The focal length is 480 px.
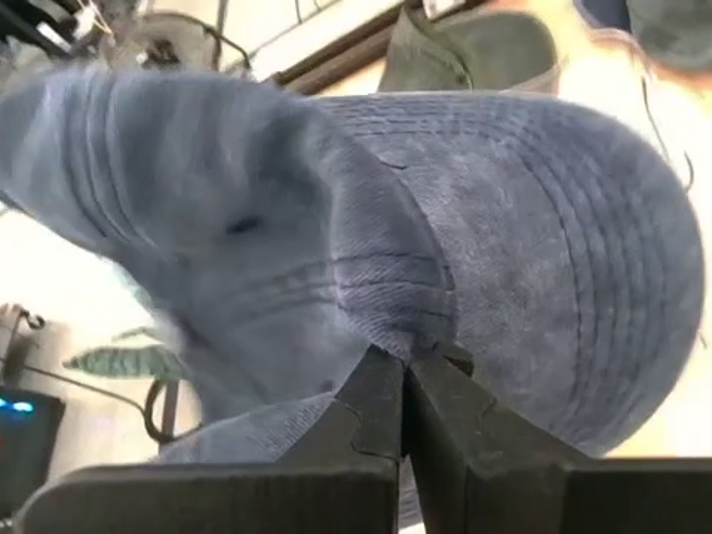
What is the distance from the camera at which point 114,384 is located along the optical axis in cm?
201.3

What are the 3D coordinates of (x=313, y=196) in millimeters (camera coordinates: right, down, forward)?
(-10, -17, 116)

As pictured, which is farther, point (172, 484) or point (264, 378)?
point (264, 378)

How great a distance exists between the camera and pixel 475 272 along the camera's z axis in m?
0.115

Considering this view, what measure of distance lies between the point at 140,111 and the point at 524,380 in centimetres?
11.3

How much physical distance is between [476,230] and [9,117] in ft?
0.388

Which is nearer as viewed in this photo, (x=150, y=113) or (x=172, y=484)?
(x=172, y=484)

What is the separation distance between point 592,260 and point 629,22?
456 mm

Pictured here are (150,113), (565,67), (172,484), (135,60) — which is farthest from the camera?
(135,60)

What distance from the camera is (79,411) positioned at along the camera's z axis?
6.792ft

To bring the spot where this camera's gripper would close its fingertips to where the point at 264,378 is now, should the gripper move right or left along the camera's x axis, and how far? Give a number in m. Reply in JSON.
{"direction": "left", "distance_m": 0.035}

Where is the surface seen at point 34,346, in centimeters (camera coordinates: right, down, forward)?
(-171.0, 42.3, 250.3)

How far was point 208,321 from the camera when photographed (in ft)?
0.471

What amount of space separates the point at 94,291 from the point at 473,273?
268.9 cm

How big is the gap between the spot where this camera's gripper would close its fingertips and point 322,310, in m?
0.024

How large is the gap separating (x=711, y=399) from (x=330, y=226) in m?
0.338

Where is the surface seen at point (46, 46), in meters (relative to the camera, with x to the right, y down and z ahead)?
(-2.437, -1.735, 3.722)

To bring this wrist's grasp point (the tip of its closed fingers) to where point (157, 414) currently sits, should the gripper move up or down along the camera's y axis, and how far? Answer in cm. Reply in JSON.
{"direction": "down", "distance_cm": 45.2}

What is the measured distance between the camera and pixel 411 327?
9.9cm

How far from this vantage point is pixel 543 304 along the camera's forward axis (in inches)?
4.78

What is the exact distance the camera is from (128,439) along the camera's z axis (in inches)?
72.08

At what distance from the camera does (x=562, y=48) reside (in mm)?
503

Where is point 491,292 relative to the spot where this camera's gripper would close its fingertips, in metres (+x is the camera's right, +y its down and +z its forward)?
(0.024, -0.014, 0.007)

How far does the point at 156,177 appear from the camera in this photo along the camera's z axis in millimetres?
117

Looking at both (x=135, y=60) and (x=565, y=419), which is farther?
(x=135, y=60)

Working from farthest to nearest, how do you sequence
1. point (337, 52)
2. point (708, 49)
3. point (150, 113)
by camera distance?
point (337, 52) > point (708, 49) > point (150, 113)

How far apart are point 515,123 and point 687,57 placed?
0.404 m
